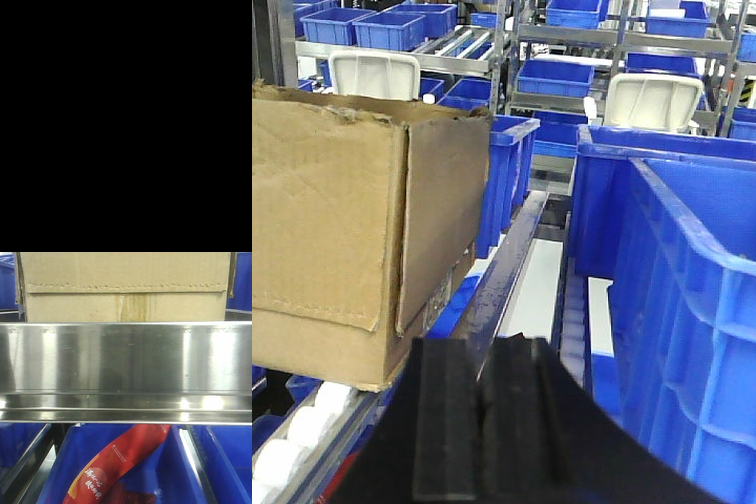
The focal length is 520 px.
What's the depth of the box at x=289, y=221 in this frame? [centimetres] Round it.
35 centimetres

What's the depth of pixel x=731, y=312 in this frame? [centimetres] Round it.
23 centimetres

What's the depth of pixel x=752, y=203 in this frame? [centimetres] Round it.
60 centimetres

